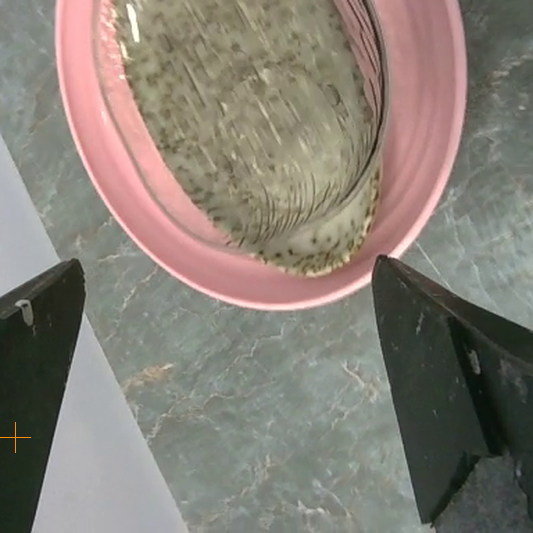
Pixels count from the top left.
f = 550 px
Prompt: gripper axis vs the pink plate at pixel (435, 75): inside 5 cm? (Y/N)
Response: N.

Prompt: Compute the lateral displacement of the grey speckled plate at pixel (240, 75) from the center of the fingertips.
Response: Right: 0.5 cm.

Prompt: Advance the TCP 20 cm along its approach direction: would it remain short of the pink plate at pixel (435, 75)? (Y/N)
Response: N.

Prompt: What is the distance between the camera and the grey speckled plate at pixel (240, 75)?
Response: 23.6 cm.

